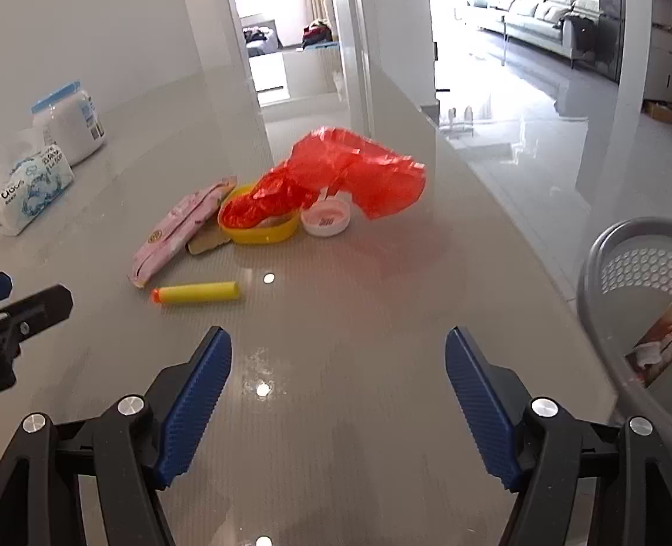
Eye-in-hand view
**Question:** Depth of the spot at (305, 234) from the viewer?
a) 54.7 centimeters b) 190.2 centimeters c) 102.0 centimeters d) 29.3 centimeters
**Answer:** d

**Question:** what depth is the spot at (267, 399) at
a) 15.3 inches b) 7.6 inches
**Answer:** b

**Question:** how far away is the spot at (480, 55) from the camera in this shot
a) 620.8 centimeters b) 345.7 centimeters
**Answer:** b

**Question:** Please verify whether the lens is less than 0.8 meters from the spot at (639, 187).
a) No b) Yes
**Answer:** a

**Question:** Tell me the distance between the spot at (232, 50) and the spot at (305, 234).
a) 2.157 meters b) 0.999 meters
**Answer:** a

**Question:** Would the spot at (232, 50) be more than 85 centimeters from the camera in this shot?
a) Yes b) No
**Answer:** a

